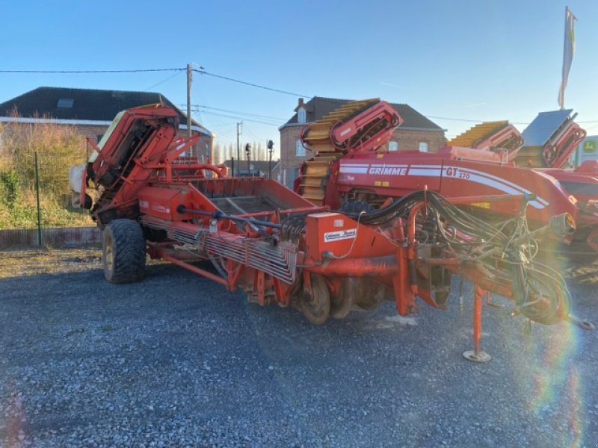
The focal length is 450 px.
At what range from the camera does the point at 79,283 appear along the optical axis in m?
6.64

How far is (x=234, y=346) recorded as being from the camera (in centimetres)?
426

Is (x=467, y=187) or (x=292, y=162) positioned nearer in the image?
(x=467, y=187)

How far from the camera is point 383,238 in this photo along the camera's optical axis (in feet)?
13.1

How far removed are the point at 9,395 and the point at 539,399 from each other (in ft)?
12.8

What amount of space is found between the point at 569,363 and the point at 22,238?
10337 millimetres

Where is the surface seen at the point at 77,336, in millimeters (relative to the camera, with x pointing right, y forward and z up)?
(-2197, 4496, -1115)

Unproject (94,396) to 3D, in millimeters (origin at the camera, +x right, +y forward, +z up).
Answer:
(-1506, 3342, -1269)

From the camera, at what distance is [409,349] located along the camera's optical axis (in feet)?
13.8

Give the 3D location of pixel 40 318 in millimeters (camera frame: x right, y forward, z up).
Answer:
(-2873, 5047, -1052)

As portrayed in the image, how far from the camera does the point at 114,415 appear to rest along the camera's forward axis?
10.1 feet

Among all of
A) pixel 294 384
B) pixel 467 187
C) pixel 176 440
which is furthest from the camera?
pixel 467 187

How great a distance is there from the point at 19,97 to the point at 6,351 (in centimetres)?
2929

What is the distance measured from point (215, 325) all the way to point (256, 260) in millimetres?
1003

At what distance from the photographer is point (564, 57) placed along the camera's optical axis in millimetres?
16266

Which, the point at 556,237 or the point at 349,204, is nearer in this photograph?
the point at 556,237

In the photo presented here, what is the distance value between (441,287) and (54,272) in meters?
6.24

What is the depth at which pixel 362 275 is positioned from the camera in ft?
12.4

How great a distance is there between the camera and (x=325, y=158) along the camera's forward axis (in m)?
9.24

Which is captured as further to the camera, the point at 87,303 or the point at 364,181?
the point at 364,181

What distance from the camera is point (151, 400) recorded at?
3.29 metres

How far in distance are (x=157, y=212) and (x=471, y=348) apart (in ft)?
14.7

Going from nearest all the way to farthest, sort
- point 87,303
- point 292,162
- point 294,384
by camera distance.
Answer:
point 294,384
point 87,303
point 292,162
